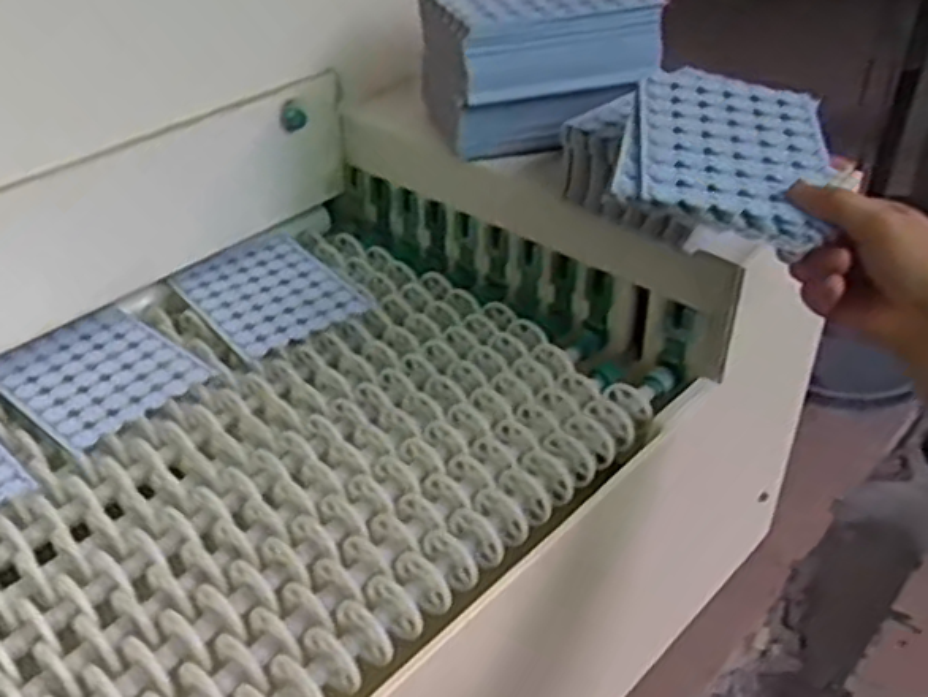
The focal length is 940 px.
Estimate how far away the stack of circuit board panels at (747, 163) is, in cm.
59.5
